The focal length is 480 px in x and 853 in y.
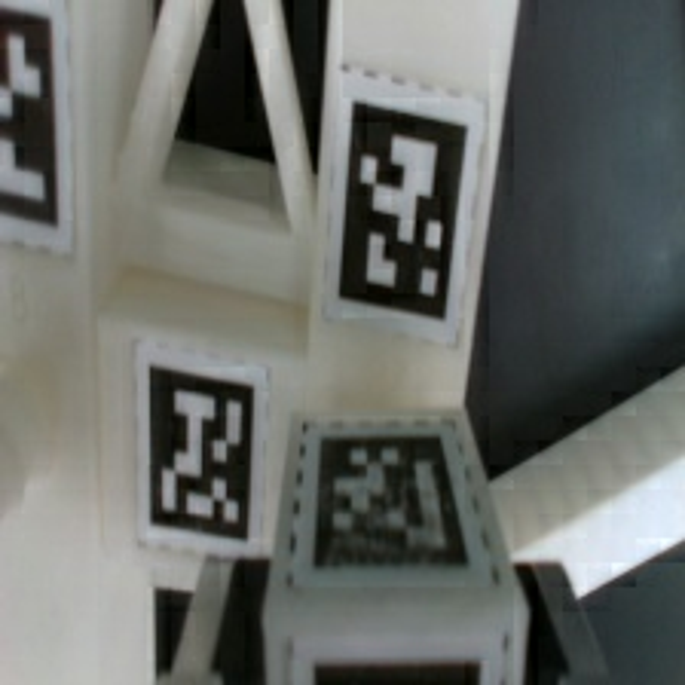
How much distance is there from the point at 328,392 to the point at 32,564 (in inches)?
2.58

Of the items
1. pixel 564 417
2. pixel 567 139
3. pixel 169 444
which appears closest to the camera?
pixel 169 444

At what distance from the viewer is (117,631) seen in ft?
0.34

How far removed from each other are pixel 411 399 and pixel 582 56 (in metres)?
0.12

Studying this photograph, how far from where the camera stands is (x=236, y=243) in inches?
3.75

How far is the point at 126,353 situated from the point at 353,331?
0.04 m

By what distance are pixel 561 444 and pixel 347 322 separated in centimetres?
14.3

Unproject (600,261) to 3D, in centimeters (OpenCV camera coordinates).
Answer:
(9.9, -1.7, 18.9)

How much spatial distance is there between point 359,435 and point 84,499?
0.06 m

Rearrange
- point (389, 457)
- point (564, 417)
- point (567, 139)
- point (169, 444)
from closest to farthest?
point (389, 457) < point (169, 444) < point (567, 139) < point (564, 417)

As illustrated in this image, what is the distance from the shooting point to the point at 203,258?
0.316ft

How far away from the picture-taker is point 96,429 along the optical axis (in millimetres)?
95

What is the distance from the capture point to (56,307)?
3.56 inches

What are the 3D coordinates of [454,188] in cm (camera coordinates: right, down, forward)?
(1.9, -1.5, 8.5)

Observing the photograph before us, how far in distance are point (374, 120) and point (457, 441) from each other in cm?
3.4

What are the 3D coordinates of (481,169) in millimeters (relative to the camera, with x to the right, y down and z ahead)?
(23, -16, 84)

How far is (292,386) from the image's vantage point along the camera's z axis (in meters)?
0.09

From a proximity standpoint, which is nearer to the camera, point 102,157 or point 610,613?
point 102,157

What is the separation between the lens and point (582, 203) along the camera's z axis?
185 millimetres

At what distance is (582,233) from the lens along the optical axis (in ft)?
0.61

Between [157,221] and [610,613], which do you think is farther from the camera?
[610,613]

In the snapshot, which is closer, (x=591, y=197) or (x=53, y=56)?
(x=53, y=56)

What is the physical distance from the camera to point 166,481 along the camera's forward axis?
0.320 ft
